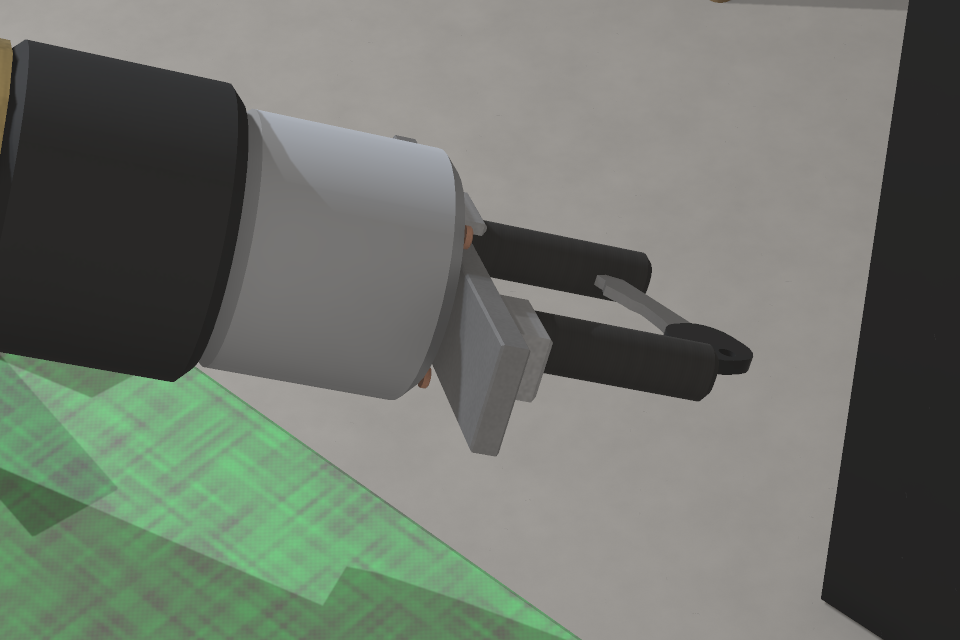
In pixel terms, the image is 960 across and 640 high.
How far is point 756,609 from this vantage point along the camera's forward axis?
1703 mm

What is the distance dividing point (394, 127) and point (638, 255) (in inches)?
62.55

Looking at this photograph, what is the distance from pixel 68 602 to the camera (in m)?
0.634

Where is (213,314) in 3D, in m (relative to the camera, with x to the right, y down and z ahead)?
(-0.053, -0.001, 0.458)

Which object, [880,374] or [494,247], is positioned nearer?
[494,247]

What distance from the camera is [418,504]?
1780 millimetres

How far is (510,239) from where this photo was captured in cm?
52.2

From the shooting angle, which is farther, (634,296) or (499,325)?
(634,296)

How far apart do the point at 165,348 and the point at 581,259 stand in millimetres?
110

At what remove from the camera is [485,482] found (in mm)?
1796

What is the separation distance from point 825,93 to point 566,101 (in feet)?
0.793

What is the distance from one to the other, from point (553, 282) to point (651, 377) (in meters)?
0.054

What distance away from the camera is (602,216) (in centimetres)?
201.8

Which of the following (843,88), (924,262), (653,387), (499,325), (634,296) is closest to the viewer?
(499,325)

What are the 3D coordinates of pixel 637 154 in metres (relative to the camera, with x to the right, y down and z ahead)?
(0.143, -0.150, 2.078)

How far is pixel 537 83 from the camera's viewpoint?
215.3 centimetres

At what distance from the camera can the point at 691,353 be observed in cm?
48.3
